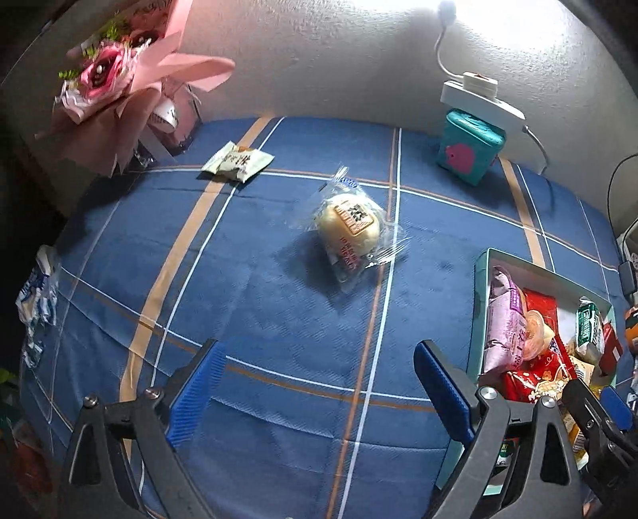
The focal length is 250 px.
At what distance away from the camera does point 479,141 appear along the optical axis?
221 mm

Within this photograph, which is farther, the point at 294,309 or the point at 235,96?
the point at 235,96

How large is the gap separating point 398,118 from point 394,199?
18.7cm

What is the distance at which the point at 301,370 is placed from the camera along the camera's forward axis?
196mm

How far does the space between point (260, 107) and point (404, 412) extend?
0.489 m

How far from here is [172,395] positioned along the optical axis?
0.066m

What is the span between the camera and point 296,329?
212 millimetres

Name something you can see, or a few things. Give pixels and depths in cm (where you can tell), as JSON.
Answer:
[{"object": "textured white wall", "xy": [339, 60]}, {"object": "teal tin", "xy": [471, 148], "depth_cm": 23.7}, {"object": "blue plaid cloth", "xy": [279, 319], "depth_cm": 21.6}, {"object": "white power strip", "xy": [477, 98], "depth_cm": 19.7}, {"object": "small cream packet", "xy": [237, 162], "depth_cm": 29.0}, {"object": "pink bouquet", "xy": [108, 80]}]

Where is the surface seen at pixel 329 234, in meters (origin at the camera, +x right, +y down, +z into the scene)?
(0.011, -0.035, 0.217)

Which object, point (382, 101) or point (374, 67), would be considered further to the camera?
point (382, 101)

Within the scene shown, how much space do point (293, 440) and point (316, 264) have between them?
164 millimetres

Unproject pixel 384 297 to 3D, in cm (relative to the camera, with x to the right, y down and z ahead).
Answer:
(6.2, 2.2, 22.0)

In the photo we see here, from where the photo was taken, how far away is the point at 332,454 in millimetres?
162

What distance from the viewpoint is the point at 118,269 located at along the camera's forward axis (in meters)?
0.251

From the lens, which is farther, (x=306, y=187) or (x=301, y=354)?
(x=306, y=187)

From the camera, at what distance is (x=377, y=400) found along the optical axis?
0.181m

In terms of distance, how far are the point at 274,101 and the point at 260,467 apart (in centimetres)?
50.4

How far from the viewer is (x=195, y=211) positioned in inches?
11.07
